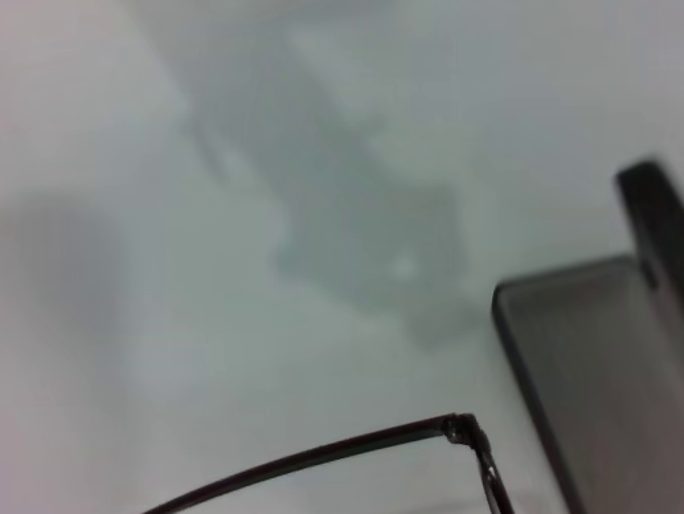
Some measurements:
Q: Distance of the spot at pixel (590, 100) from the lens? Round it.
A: 37 centimeters.
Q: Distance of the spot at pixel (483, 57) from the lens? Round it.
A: 38 centimeters.
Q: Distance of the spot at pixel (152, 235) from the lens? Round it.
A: 34 centimeters.
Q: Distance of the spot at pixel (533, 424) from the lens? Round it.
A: 29 centimeters.
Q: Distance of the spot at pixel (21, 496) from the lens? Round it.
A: 29 centimeters.
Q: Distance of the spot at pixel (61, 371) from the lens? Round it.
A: 31 centimeters.
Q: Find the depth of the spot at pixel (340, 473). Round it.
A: 29 centimeters.
